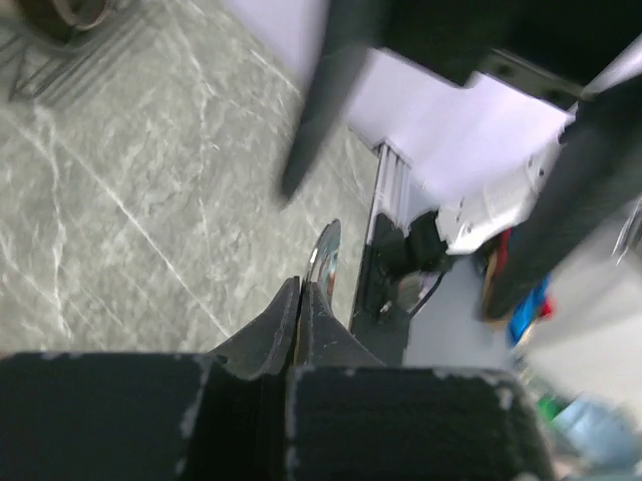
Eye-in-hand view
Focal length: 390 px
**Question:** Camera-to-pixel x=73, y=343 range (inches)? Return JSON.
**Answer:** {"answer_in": 12.7}

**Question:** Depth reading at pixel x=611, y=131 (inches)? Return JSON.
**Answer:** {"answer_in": 4.2}

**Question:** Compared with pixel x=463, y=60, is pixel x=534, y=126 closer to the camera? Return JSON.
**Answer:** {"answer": false}

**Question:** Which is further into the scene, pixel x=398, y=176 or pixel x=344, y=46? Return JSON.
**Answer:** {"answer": "pixel x=398, y=176"}

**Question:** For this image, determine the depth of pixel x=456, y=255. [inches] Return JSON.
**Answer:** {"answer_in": 21.1}

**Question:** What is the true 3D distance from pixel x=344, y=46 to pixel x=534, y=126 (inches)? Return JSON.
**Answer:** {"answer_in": 30.0}

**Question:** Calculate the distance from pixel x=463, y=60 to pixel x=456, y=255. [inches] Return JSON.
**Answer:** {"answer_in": 16.8}

